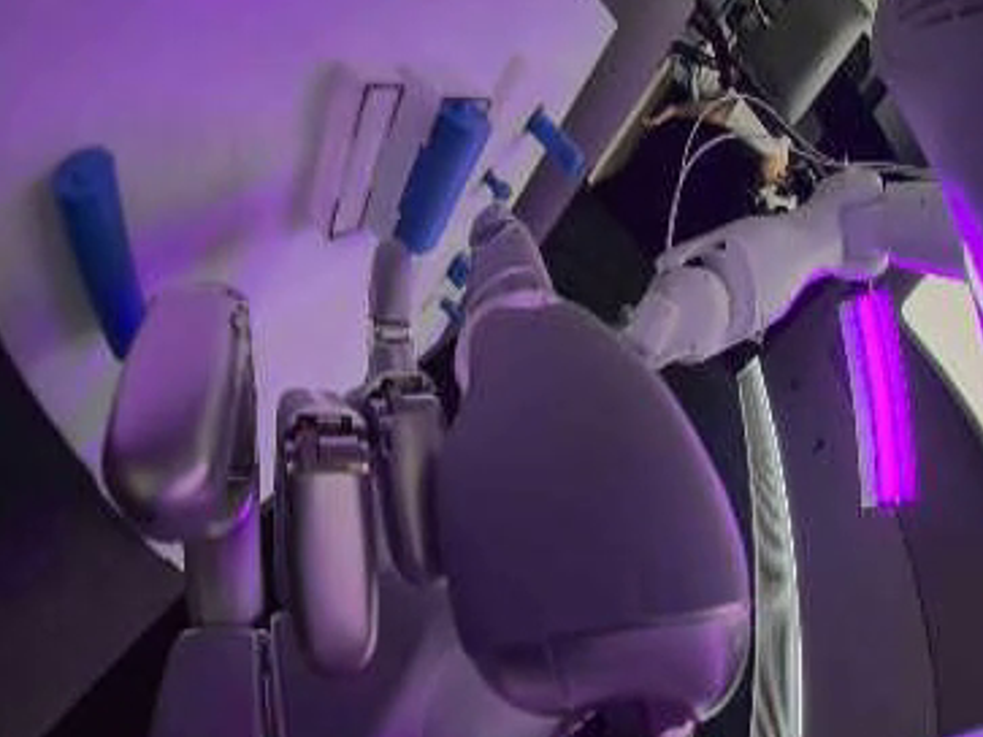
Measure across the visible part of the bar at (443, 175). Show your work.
True span: about 2.2 cm
Edge pixels: (416, 163), (465, 186)
Span in pixels = sqrt((465 - 416)^2 + (186 - 163)^2) = 54 px
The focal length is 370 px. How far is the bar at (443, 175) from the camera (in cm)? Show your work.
Distance from the camera = focal length * true span / span in pixels = 370 * 2.2 / 54 = 15.1 cm
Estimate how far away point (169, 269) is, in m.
0.091
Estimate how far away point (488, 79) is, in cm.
16.8
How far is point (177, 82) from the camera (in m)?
0.061
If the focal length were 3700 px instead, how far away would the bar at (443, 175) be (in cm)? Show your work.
Distance from the camera = focal length * true span / span in pixels = 3700 * 2.2 / 54 = 150.7 cm
